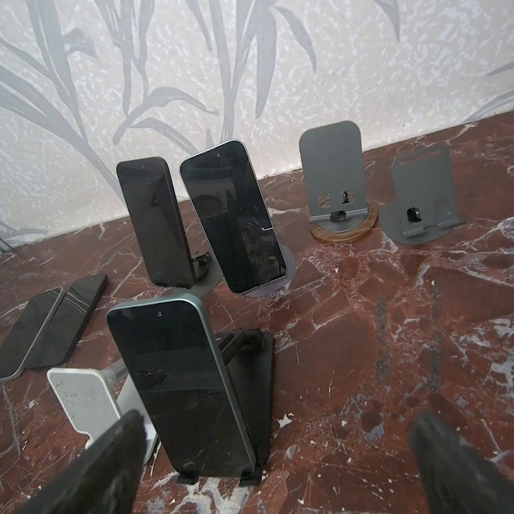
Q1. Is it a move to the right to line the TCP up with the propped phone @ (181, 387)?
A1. nope

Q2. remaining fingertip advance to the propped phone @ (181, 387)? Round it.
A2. 0.08m

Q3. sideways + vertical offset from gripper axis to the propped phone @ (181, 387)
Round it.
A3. 0.06m to the left; 0.08m down

